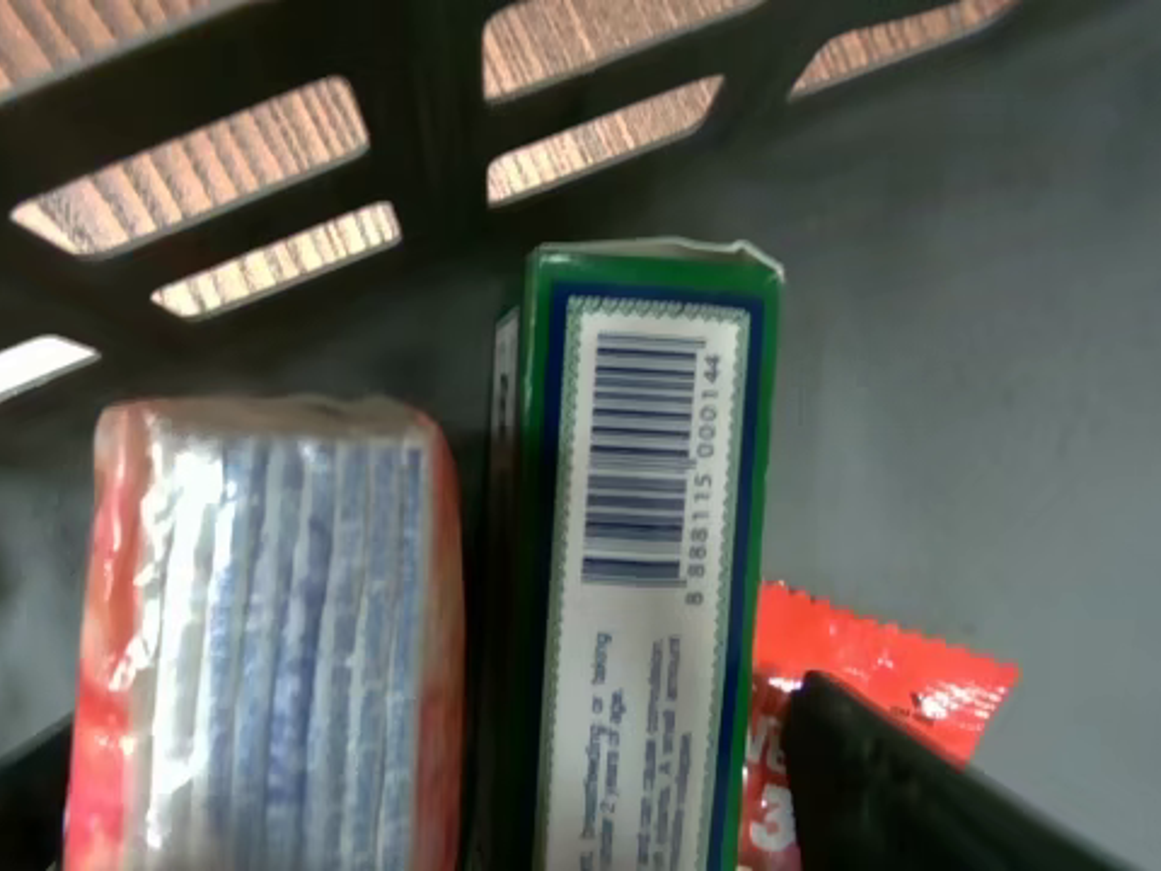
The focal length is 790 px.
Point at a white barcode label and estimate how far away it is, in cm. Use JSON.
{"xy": [656, 352], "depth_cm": 7.3}
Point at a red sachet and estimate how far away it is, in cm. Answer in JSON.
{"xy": [920, 676], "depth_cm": 10.9}
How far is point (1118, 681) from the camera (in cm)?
11.2
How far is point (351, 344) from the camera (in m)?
0.105
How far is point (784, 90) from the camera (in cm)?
9.4
